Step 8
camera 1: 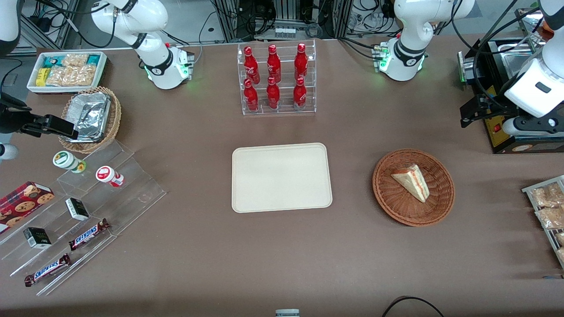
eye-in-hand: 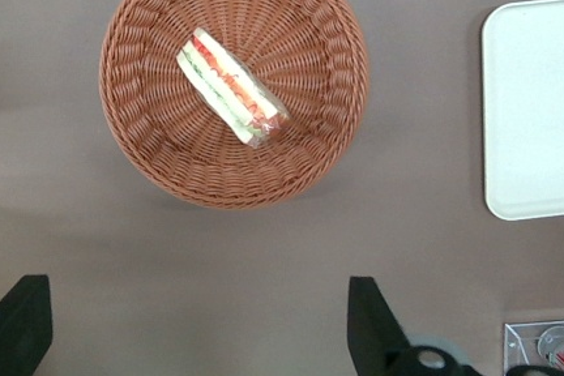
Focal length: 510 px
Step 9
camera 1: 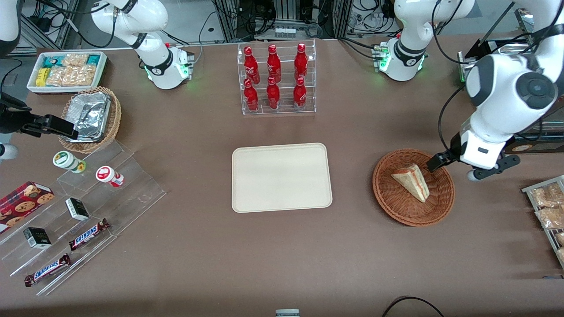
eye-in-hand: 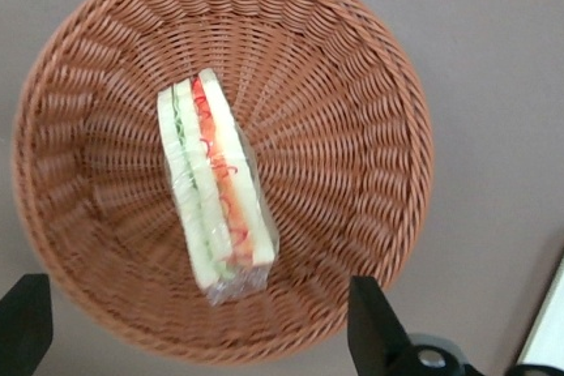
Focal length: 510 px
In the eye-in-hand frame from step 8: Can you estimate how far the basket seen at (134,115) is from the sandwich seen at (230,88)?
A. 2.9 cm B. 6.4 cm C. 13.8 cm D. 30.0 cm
C. 13.8 cm
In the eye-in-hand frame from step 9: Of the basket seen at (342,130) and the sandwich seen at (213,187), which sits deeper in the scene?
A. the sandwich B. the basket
B. the basket
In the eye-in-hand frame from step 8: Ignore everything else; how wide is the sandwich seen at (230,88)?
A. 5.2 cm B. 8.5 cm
A. 5.2 cm
